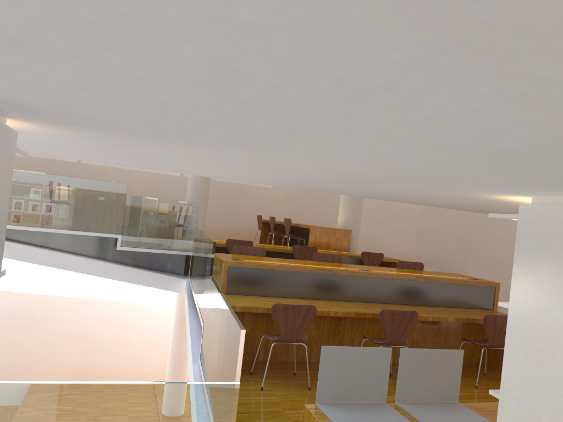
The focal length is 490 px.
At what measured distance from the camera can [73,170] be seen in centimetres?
1044

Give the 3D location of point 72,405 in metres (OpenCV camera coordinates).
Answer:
(-0.99, 0.92, 2.30)

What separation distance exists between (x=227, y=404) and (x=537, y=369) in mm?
1527

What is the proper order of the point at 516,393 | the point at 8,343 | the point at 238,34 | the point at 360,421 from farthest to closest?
the point at 8,343 > the point at 360,421 > the point at 516,393 > the point at 238,34

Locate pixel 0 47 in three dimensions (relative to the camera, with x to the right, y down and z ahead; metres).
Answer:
(-0.36, -0.21, 0.62)

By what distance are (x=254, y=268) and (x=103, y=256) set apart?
3.61 metres

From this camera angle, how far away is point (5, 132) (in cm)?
115

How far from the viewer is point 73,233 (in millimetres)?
6946

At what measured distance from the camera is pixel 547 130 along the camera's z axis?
0.73m

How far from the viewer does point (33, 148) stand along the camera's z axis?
2.06m

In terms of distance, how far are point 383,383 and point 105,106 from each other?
252cm

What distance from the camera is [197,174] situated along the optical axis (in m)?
2.52

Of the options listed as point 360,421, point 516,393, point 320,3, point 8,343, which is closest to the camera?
point 320,3

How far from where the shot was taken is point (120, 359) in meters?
10.8

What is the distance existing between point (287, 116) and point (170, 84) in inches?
8.5

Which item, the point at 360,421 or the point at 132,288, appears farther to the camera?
the point at 132,288

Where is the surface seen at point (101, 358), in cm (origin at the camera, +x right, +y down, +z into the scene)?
(-395, 324, 1069)

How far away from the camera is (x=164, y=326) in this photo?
36.3ft

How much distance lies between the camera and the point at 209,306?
420 centimetres

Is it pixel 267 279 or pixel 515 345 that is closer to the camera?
pixel 515 345

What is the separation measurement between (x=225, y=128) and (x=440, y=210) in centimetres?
857

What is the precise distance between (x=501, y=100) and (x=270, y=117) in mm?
391

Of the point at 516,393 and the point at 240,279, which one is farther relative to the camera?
the point at 240,279
